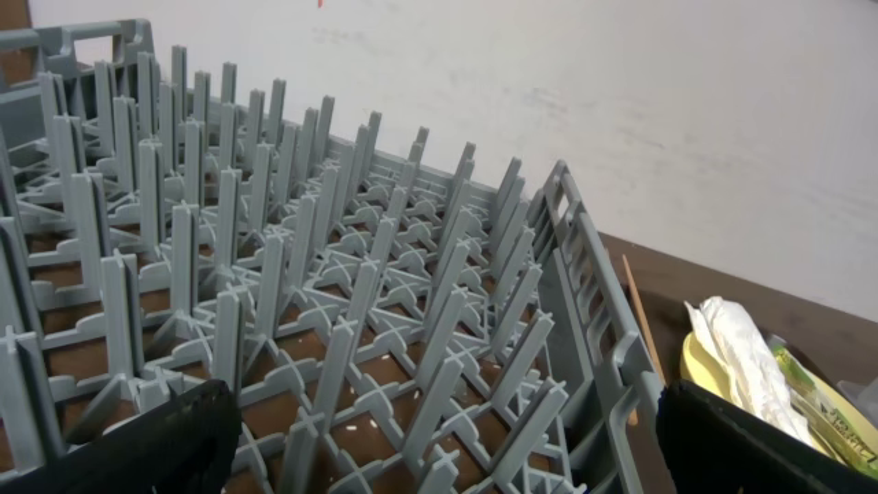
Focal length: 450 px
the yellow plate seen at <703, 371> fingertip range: 40 centimetres
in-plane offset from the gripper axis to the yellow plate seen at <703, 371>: right: 24 centimetres, down: 21 centimetres
